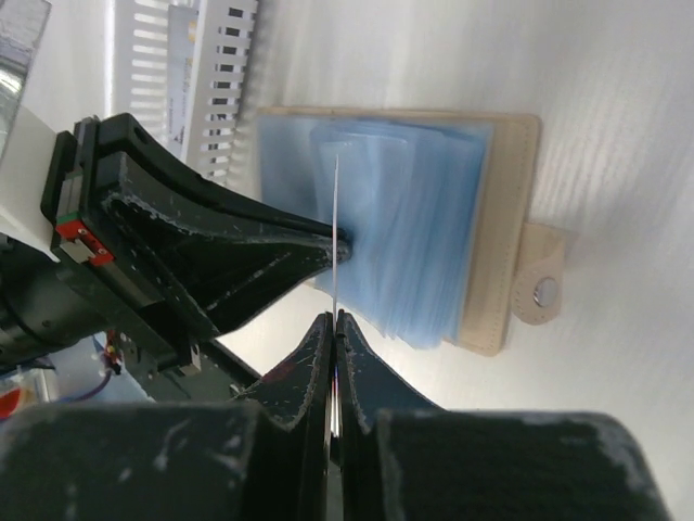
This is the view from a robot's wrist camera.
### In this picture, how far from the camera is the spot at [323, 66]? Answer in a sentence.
I'd estimate 8.6in.

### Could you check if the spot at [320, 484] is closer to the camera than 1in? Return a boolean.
False

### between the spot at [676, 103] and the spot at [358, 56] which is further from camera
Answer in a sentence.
The spot at [358, 56] is more distant.

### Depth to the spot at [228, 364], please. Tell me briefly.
Approximately 13.9in.

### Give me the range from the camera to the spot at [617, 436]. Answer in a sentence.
The depth is 1.3in.

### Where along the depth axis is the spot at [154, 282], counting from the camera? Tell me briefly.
Approximately 6.4in.

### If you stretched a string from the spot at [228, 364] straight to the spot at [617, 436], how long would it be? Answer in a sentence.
That's roughly 13.8in.

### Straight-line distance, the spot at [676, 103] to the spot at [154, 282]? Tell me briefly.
Roughly 7.4in.

